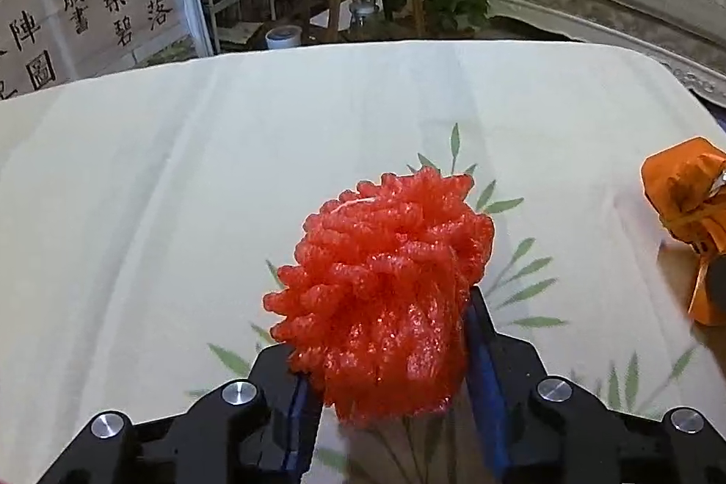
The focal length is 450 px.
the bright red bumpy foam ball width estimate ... 0.043 m
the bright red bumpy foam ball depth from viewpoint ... 0.095 m
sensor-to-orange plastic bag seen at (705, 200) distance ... 0.129 m
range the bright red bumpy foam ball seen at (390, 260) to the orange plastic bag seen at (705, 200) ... 0.114 m
